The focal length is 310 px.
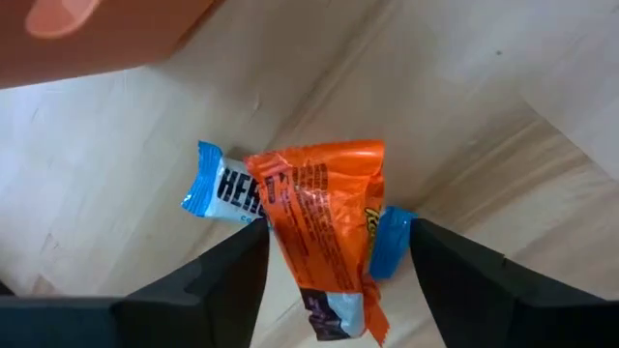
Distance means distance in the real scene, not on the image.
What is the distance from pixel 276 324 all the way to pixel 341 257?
0.088 metres

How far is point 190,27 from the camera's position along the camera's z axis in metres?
0.117

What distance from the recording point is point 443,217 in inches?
4.75

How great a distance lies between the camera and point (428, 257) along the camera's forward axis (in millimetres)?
91

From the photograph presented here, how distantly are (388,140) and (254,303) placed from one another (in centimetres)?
7.3

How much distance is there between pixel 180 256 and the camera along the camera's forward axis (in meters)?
0.163

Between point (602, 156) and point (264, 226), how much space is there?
0.112 m

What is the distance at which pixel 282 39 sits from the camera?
0.387 ft

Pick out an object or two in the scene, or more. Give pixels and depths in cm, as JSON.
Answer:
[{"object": "orange candy", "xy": [324, 227], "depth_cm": 9.4}, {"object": "blue-and-white candy", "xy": [221, 188], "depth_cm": 12.9}]

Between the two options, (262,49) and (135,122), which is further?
(135,122)

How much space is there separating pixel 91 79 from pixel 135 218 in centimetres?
7.1

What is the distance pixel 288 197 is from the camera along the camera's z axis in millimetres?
102

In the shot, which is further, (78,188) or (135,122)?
(78,188)

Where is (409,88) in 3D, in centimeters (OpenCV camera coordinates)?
(3.5, -3.1, 11.1)

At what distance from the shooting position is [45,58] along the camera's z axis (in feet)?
0.256

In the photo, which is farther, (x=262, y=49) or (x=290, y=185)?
(x=262, y=49)

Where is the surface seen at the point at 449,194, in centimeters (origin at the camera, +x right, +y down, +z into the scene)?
(5.2, 0.7, 11.8)

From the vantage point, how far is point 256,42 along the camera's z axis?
121 millimetres
